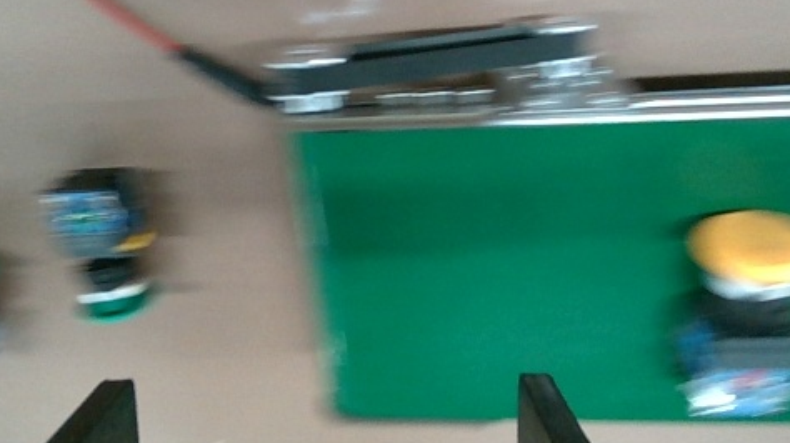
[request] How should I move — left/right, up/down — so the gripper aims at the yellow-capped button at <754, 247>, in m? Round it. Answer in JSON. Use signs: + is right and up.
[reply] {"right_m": 0.15, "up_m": 0.02}
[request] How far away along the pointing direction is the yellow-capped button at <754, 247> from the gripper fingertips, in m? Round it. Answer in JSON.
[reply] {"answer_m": 0.08}
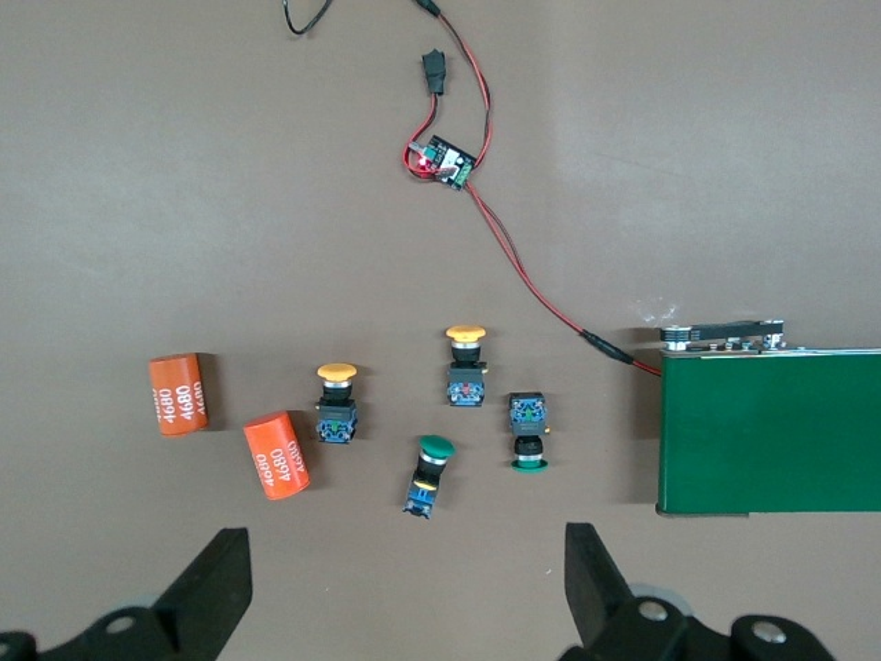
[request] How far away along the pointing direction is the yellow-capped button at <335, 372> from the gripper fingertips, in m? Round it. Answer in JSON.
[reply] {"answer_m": 0.37}
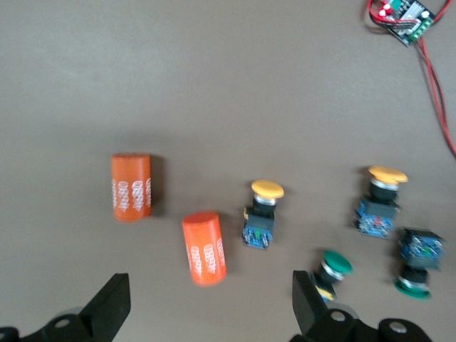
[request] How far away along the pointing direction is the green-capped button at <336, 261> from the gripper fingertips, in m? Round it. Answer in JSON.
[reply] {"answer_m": 0.17}
